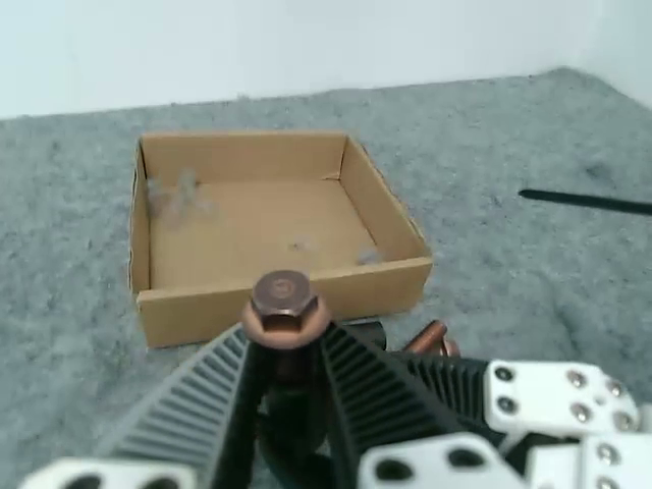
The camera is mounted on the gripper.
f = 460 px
**For this photo, is point (471, 202) or the copper bolt @ (284, 302) closer to the camera? Reply in plain English.**
The copper bolt @ (284, 302) is closer to the camera.

**Distance, point (338, 299) to point (46, 371) (meters)? A rough figure will do. Reply in plain English.**
Roughly 0.15 m in a straight line.

**closer to camera: point (338, 299) or point (555, 48)? Reply in plain English.**
Point (338, 299), it seems.

**I need to know: is point (46, 371) nearer the camera than point (106, 53) is? Yes or no?**
Yes.

**is the camera less than 0.13 m away from point (238, 265)
Yes or no?**
No.

**Where along the depth axis is point (49, 403), counting from the camera (meters)? A rough figure will do. Reply in plain English.**
The depth is 0.21 m.

**How far is point (471, 202) away from the copper bolt @ (284, 302) (meters)? A rough figure will do. Reply in plain English.**
~0.32 m

